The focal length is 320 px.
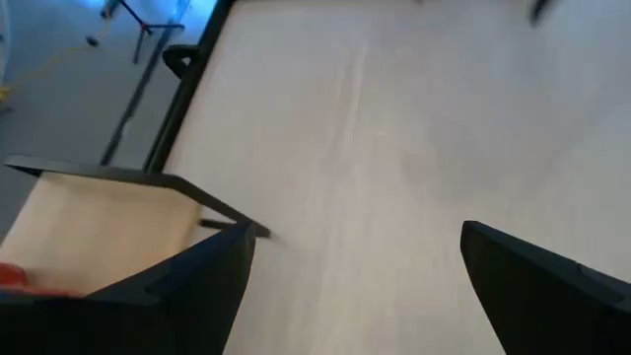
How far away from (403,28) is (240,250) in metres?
0.498

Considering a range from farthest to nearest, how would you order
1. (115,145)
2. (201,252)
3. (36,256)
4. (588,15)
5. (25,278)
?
(115,145) > (588,15) > (36,256) > (25,278) > (201,252)

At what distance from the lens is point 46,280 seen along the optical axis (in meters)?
0.280

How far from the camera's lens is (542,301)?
6.9 cm

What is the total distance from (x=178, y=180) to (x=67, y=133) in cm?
210.6

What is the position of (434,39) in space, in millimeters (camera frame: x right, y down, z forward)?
(171, -208, 467)

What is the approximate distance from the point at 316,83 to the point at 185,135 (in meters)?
0.223

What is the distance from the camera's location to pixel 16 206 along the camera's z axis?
167.5 cm

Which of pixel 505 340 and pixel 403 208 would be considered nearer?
pixel 505 340

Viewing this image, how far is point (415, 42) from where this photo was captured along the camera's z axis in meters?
0.473

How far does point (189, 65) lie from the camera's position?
1.820ft

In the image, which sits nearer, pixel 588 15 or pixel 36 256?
pixel 36 256

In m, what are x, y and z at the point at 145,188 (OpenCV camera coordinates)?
(-0.160, 0.007, 0.294)

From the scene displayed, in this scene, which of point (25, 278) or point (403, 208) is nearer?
point (25, 278)

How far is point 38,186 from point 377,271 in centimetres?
36.7

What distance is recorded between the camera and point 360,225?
15.13 inches

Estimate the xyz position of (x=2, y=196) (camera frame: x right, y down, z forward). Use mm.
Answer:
(-1731, 86, 1734)

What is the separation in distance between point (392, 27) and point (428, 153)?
22.8cm

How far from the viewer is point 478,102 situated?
0.411m

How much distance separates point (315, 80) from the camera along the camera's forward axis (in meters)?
0.488

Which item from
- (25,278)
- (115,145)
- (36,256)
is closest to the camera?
(25,278)

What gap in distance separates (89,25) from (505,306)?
9.836 feet

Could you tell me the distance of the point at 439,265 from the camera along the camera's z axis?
13.63 inches
